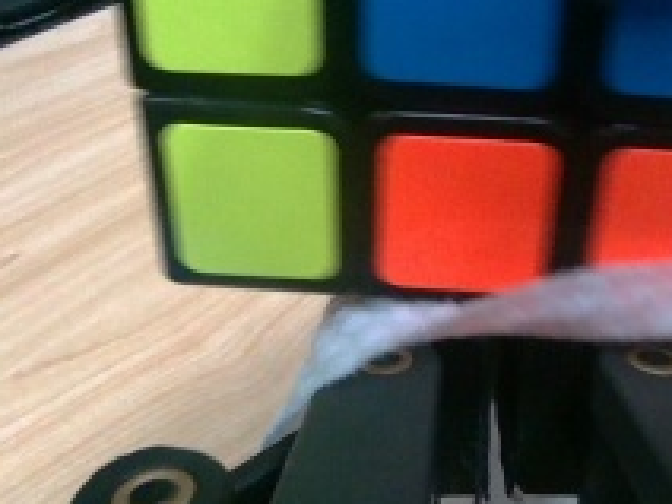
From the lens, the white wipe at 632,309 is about 74 mm away.
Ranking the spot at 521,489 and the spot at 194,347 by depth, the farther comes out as the spot at 194,347.
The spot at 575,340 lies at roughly 76 mm from the camera.
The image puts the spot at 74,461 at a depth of 197 mm.
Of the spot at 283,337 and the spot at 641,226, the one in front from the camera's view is the spot at 641,226.
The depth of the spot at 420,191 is 74 mm.
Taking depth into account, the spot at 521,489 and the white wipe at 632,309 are 25 mm apart.
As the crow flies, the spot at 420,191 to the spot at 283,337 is 151 mm.
